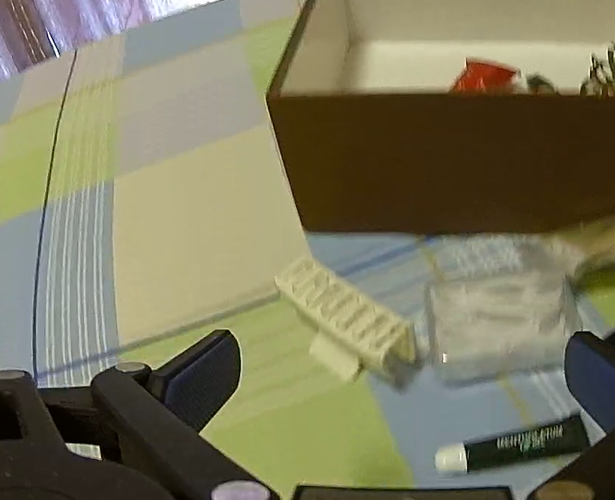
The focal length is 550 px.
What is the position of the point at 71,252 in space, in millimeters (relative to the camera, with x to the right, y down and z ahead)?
(-193, 5, 421)

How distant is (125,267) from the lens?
402mm

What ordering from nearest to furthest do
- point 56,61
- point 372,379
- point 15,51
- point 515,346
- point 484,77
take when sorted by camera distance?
1. point 515,346
2. point 372,379
3. point 484,77
4. point 56,61
5. point 15,51

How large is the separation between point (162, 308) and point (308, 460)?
0.149 metres

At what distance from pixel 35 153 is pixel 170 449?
525 mm

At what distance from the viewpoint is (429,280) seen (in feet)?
1.140

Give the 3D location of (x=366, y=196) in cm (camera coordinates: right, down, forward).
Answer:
(3.7, -3.4, 34.8)

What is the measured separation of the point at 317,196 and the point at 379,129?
7.1 centimetres

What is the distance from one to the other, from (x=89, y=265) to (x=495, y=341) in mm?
301

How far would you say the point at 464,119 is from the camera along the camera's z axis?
0.283 m

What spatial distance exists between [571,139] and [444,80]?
0.693 ft

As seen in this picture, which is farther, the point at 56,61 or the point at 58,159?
the point at 56,61

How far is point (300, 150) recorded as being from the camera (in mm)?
325

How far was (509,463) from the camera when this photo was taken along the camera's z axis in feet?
0.842

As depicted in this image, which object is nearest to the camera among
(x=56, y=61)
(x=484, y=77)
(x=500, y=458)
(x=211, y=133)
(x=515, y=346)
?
(x=500, y=458)

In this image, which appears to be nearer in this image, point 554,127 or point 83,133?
point 554,127

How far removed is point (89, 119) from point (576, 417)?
19.96 inches

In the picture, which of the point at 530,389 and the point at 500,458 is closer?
the point at 500,458

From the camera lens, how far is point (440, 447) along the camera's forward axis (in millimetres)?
278

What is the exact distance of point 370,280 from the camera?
0.357 metres

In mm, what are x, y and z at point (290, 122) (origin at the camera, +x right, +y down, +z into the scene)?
(-11, -71, 308)

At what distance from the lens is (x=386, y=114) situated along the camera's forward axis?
0.954ft

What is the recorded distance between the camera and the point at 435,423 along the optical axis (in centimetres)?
28.8
